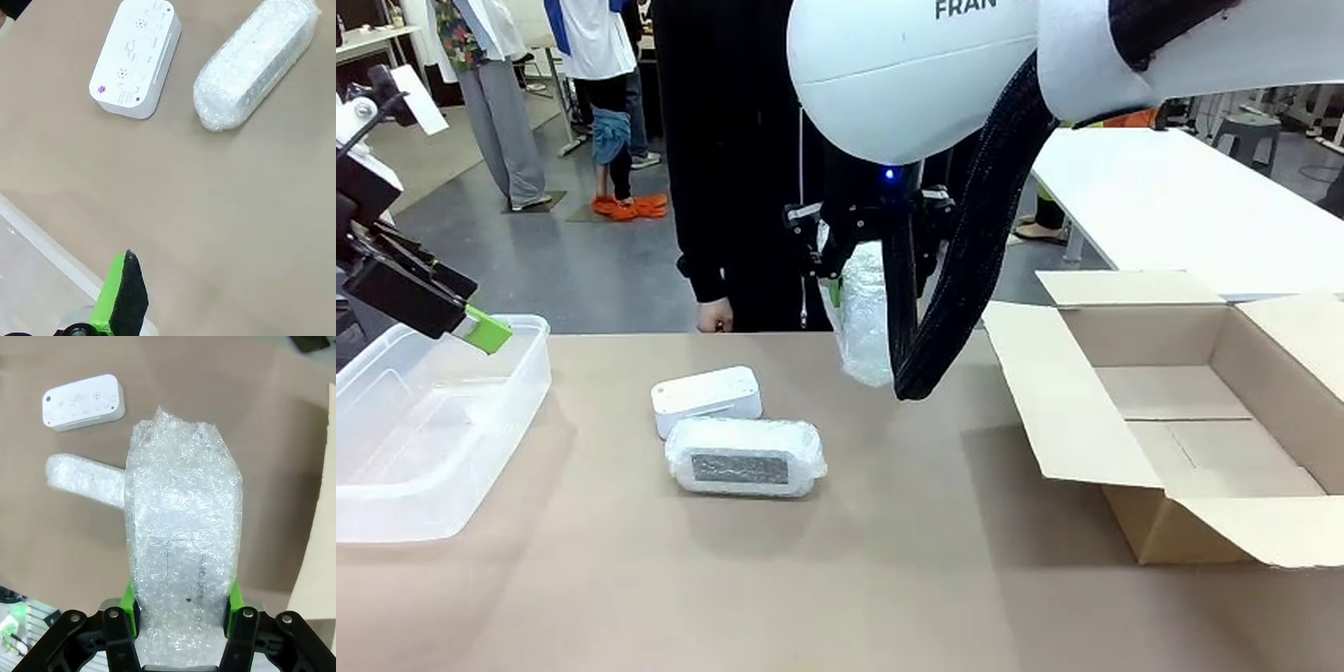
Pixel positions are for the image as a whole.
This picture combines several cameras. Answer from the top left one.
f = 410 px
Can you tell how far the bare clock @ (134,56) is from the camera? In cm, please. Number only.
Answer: 44.7
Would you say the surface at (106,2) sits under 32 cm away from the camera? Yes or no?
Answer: no
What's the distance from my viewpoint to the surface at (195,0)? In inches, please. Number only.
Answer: 19.5
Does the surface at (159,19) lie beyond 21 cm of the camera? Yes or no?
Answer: yes
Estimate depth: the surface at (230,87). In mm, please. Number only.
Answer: 388
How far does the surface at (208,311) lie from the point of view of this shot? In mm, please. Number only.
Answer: 433
